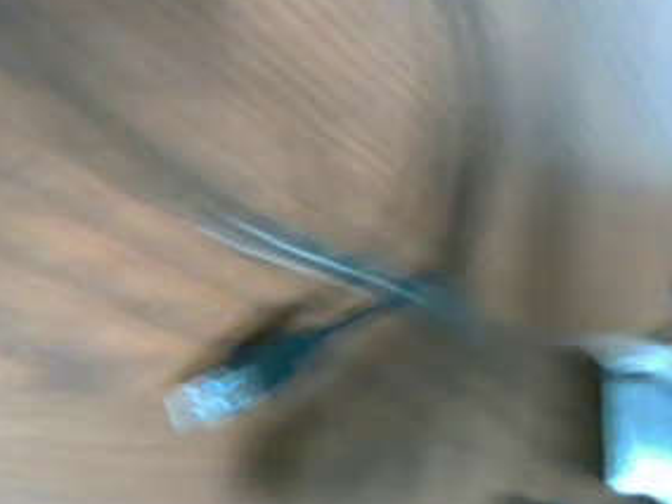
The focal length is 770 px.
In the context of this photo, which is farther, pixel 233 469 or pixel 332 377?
pixel 332 377

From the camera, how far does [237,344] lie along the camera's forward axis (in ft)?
0.679

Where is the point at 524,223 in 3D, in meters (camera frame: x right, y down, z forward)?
(0.080, -0.012, 0.325)

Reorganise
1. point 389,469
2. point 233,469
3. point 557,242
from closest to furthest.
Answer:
point 233,469 → point 389,469 → point 557,242

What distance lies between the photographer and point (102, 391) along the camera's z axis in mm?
177

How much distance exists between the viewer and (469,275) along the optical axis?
0.297m

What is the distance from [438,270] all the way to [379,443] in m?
0.065

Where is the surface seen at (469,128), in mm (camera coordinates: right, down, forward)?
(48, -44, 279)

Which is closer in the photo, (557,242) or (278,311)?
(278,311)

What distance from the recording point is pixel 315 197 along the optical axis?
22.2 centimetres

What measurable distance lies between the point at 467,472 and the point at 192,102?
0.210m

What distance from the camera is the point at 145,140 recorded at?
17.6 centimetres

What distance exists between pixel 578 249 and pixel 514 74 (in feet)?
0.367

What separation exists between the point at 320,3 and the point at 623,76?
0.222m

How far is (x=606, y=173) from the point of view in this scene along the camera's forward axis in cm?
38.5

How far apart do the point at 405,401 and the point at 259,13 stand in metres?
0.145

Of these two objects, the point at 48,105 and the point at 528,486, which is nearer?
the point at 48,105

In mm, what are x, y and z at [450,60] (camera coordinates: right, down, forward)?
(39, -64, 262)

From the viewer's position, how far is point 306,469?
23.8 centimetres

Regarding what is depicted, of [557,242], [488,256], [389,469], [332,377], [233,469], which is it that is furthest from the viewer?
[557,242]

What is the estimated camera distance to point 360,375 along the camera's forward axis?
9.93 inches

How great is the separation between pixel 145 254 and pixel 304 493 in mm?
101

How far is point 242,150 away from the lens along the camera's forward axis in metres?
0.198
